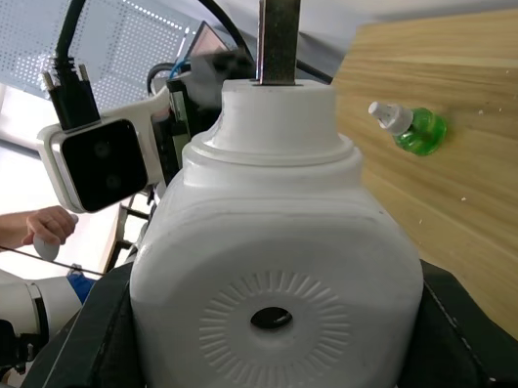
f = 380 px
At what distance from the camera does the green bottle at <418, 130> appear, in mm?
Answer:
~392 mm
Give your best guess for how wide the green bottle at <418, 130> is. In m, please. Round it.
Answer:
~0.04 m
